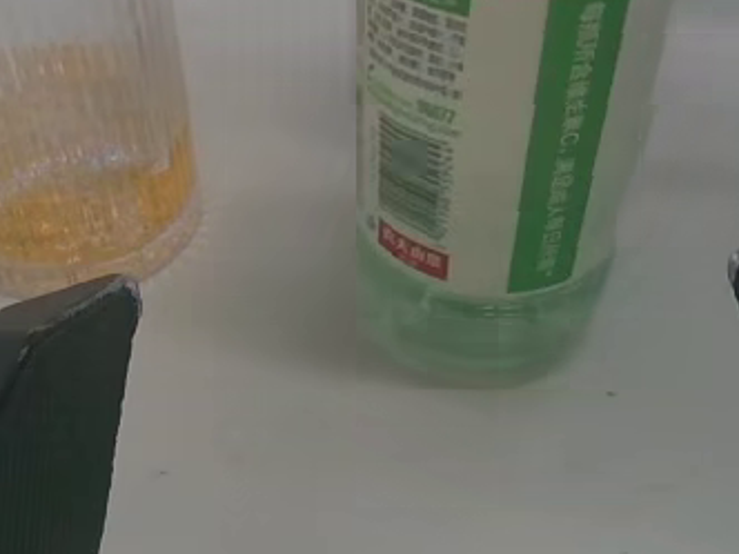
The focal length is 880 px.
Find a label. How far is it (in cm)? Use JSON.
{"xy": [506, 56], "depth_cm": 15.6}
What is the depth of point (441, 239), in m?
0.19
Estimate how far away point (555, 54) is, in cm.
15.5
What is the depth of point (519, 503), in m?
0.18
